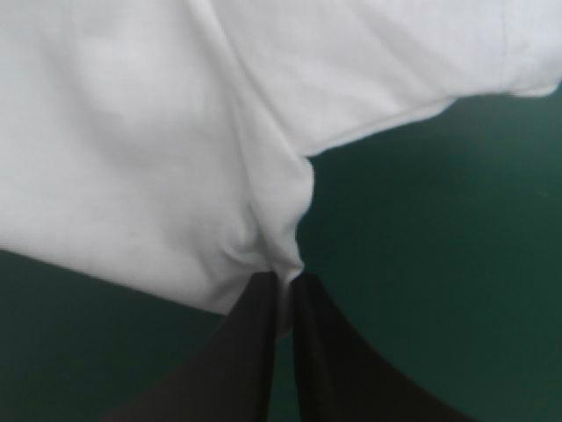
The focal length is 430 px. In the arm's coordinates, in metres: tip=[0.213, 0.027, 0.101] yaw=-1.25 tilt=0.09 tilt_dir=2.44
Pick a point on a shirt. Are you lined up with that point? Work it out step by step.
Shirt: at (131, 132)
Where the gripper would land: (289, 257)
Error right in the image ~ -0.046 m
Error up in the image ~ 0.044 m
Image right, in the arm's axes = (cos(yaw), sin(yaw)) = (cos(-1.25), sin(-1.25)) = (0.315, -0.949)
Image up, in the arm's axes = (-sin(yaw), cos(yaw)) = (0.949, 0.315)
Move = error right * image right + error up * image up = -0.046 * (0.315, -0.949) + 0.044 * (0.949, 0.315) = (0.027, 0.058) m
New position = tip + move = (0.213, 0.027) + (0.027, 0.058) = (0.240, 0.085) m
Distance to move = sqrt(0.027**2 + 0.058**2) = 0.064 m
Lined up (within 0.02 m)? 0.064 >= 0.02, so no
